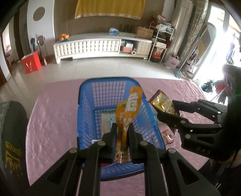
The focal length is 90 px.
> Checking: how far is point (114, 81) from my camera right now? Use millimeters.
About 287 millimeters
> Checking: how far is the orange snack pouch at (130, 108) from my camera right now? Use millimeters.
About 99 millimeters
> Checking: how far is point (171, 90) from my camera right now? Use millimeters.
About 492 millimeters
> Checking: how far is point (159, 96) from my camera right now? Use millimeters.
About 162 millimeters
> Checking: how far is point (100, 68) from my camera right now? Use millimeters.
About 1267 millimeters
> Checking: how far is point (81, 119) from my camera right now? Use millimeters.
About 186 millimeters
